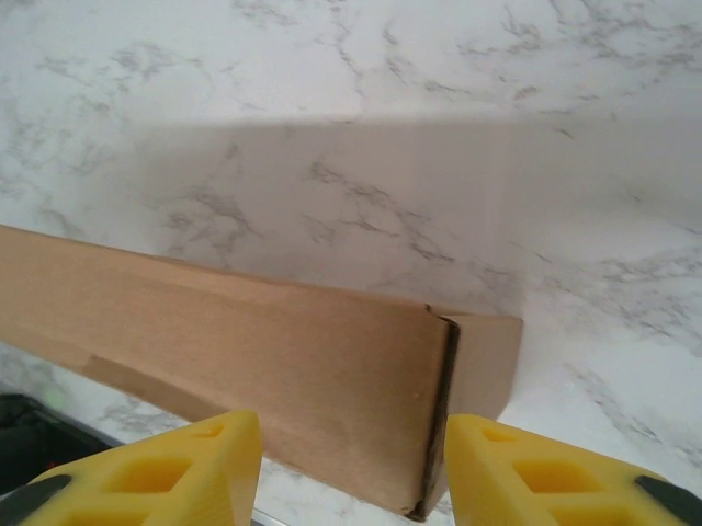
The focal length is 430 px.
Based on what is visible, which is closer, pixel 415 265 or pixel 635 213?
pixel 635 213

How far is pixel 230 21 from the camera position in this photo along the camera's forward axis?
359 millimetres

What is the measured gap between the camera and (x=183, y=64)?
15.13 inches

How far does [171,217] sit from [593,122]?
0.33 m

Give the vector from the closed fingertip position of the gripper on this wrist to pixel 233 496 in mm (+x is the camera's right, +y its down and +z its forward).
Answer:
(-21, 5, -18)

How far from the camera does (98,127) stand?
0.44 m

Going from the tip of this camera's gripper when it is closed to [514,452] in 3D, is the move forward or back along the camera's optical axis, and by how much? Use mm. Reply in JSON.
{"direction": "back", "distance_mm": 22}

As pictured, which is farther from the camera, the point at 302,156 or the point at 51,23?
the point at 51,23

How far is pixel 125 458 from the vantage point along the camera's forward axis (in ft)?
0.23

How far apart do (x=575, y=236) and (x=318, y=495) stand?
9.46 inches

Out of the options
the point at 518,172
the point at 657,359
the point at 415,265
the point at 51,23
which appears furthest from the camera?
the point at 51,23

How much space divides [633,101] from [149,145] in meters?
0.38

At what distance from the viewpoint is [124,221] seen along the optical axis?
1.356 ft

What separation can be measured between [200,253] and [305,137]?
135 mm

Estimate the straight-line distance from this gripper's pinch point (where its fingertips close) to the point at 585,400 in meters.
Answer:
0.19

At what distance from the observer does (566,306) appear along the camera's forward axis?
0.775 feet

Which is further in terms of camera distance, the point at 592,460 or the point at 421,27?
the point at 421,27

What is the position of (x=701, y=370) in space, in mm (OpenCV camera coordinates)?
(171, 51, 208)

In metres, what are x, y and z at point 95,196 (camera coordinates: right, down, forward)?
(-0.260, -0.071, 0.437)

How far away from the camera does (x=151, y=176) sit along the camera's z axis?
0.40 meters

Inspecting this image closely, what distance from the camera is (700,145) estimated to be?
212mm

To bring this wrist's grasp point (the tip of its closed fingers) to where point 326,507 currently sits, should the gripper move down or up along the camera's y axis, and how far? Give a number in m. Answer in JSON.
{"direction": "down", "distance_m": 0.133}

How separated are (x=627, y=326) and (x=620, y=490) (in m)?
0.19

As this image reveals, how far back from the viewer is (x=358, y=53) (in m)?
0.30

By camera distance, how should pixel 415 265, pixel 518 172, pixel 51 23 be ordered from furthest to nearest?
pixel 51 23, pixel 415 265, pixel 518 172

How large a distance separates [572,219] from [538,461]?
0.20 m

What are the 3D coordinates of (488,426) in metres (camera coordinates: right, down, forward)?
(0.026, 0.031, 0.082)
